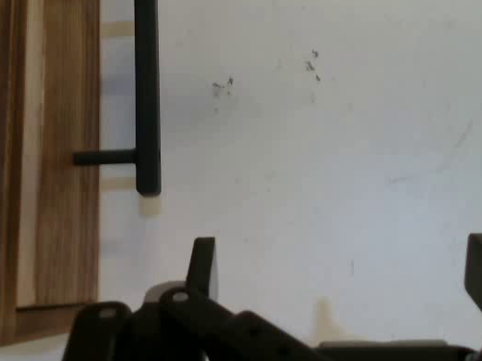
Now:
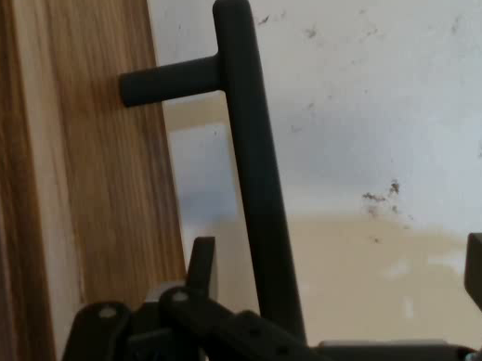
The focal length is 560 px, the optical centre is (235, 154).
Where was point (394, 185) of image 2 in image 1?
[230, 79]
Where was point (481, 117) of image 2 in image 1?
[281, 46]
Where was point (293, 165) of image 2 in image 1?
[174, 64]
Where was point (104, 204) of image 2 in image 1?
[59, 28]
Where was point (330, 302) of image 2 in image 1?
[184, 144]
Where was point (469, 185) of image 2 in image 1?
[270, 82]
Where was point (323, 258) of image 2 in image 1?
[184, 118]
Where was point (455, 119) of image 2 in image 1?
[268, 46]
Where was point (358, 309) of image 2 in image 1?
[200, 148]
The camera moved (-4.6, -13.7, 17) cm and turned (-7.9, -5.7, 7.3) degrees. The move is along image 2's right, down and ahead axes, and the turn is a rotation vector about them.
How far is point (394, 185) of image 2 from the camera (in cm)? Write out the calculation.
Same point in image 1: (230, 79)
Lens distortion: small
With the camera's turn undone = (230, 79) rotated by (7.9, 5.7, -7.3) degrees = (272, -4)
Disparity in y = -4 - 185 = -189 px
Pixels from centre = -4 - 154 = -158 px
Depth = (focal length * move down - pixels from centre * move ahead) / disparity = (560 * (-13.7) - (-158) * 17) / (-189) = (-7672 - (-2686)) / (-189) = -4986 / (-189) = 26.4 cm
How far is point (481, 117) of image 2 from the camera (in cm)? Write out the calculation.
Same point in image 1: (281, 46)
Lens distortion: small
With the camera's turn undone = (281, 46) rotated by (7.9, 5.7, -7.3) degrees = (321, -48)
Disparity in y = -48 - 117 = -165 px
Pixels from centre = -48 - 154 = -202 px
Depth = (focal length * move down - pixels from centre * move ahead) / disparity = (560 * (-13.7) - (-202) * 17) / (-165) = (-7672 - (-3434)) / (-165) = -4238 / (-165) = 25.7 cm
